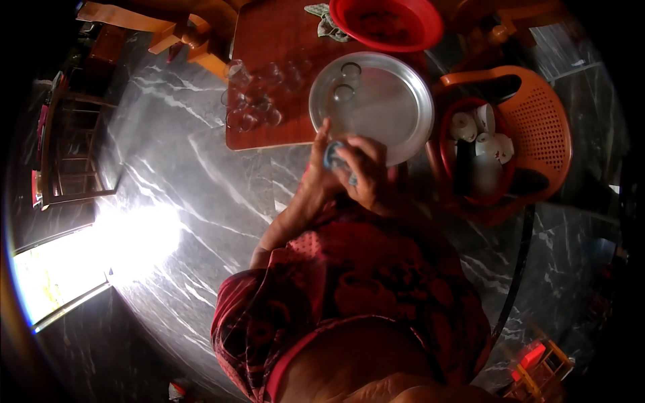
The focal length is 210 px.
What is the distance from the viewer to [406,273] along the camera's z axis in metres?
0.25

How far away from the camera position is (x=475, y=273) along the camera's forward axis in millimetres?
1001

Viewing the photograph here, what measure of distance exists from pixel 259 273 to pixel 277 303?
0.08 m

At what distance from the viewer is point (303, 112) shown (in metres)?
0.50

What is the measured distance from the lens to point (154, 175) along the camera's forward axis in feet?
3.74

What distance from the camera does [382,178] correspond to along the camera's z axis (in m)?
0.31

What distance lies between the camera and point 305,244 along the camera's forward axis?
32.4 cm

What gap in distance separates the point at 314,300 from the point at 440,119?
57.7 cm

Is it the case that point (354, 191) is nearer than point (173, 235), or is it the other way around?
point (354, 191)

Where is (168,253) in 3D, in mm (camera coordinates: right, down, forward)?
(-1120, 371, 1166)

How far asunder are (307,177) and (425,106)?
365 mm

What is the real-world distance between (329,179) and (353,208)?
103 millimetres

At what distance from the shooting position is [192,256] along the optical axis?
1136mm

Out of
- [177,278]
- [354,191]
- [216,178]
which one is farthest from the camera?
[177,278]

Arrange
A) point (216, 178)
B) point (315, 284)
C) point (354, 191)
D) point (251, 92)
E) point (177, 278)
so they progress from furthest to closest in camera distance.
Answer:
point (177, 278), point (216, 178), point (251, 92), point (354, 191), point (315, 284)

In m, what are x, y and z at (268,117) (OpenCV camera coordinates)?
(-0.141, -0.223, 0.502)

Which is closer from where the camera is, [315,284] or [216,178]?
[315,284]

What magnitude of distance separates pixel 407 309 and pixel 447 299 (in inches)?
3.09

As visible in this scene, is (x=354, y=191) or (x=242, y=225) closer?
(x=354, y=191)

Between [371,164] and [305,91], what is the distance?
33.5cm

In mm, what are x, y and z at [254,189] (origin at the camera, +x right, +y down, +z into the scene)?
(-344, -67, 1023)

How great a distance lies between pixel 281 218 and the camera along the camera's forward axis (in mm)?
378

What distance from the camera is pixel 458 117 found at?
19.30 inches
